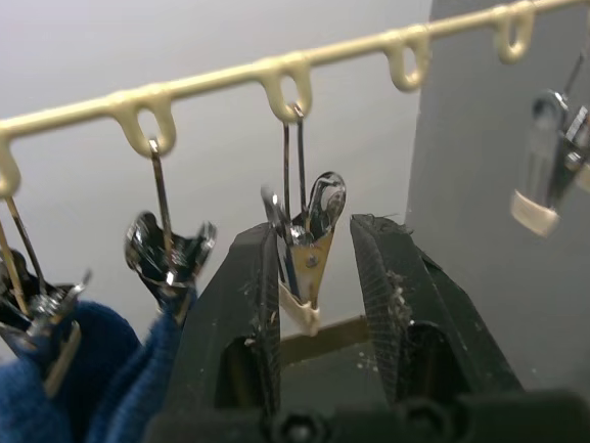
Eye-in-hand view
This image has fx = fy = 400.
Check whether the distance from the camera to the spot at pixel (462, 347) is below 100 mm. yes
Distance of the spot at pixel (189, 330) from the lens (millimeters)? The camera is 68 mm from the spot at pixel (189, 330).
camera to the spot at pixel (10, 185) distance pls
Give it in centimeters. Somewhere near 12.9 cm.
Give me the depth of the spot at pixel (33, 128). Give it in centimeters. Roughly 12.1 cm from the viewpoint.
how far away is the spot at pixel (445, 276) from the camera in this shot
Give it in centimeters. About 7.5 cm from the camera.
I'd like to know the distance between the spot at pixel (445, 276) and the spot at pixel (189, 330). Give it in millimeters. They're about 47 mm apart.
